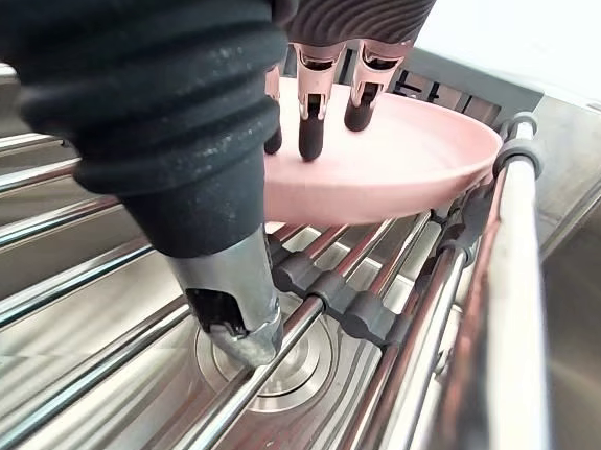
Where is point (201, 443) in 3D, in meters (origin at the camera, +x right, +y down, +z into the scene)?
(-0.022, 0.049, 0.069)

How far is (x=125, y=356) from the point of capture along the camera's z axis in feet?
0.256

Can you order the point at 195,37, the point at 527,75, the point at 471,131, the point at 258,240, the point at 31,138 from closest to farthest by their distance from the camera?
the point at 195,37 < the point at 258,240 < the point at 31,138 < the point at 471,131 < the point at 527,75

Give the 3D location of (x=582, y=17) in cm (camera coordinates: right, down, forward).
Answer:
(27.8, -20.6, 32.2)

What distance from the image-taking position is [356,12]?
90mm

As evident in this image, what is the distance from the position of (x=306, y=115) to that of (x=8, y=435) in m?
0.162

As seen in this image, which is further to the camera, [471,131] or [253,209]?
[471,131]

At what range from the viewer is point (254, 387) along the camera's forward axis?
0.074 meters

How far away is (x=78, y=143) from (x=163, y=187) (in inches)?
0.56

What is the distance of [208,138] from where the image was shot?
0.049 meters

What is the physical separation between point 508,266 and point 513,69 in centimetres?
39.6

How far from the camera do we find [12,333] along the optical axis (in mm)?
91

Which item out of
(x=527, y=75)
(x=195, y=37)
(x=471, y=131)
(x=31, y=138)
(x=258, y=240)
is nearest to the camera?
(x=195, y=37)

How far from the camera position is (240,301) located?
0.218 ft

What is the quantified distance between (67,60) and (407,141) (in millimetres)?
215

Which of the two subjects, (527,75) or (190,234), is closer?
(190,234)

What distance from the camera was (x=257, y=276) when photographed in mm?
66

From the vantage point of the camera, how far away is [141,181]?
0.156 feet

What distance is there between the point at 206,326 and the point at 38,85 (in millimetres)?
53

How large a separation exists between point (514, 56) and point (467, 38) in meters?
0.054

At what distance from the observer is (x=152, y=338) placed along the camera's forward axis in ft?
0.298

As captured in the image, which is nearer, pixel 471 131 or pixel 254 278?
pixel 254 278

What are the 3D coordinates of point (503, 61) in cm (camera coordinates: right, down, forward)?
(22.3, -18.1, 36.3)
